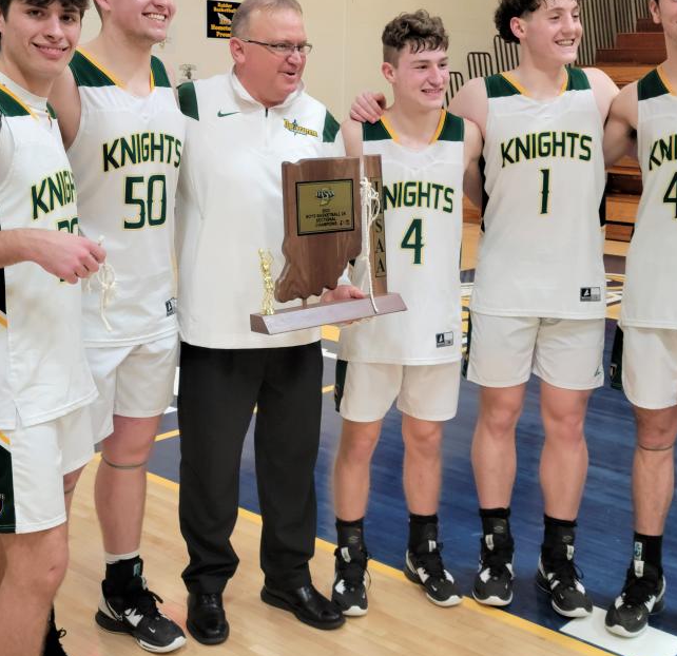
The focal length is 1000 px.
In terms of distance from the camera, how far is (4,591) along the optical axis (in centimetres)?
216

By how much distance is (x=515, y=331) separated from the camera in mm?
3022

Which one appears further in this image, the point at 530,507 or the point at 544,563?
the point at 530,507

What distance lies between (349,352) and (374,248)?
357 millimetres

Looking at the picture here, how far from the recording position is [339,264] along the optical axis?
2.78 metres

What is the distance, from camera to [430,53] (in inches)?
111

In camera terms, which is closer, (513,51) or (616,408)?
(616,408)

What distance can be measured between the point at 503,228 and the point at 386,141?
441mm

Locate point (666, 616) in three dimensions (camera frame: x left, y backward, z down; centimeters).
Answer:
(-100, -303, 88)

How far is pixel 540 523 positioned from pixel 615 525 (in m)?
0.27

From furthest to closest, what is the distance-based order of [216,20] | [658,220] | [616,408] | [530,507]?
[216,20], [616,408], [530,507], [658,220]

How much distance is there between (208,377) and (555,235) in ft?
3.62

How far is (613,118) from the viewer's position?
3.01 meters

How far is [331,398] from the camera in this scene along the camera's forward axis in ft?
17.2

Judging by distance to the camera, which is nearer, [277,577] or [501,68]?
[277,577]

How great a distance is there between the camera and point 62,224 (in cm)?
218

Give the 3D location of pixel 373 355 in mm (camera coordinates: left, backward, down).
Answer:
(-105, -2961, 82)

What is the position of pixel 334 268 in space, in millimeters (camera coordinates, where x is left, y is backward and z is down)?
(10, -2773, -166)

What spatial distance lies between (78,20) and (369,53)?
427 inches

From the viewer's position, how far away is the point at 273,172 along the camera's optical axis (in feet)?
8.94

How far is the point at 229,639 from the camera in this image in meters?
2.90

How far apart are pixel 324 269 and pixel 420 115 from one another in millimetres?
572

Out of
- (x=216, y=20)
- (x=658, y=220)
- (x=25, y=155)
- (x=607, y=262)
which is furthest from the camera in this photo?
(x=216, y=20)
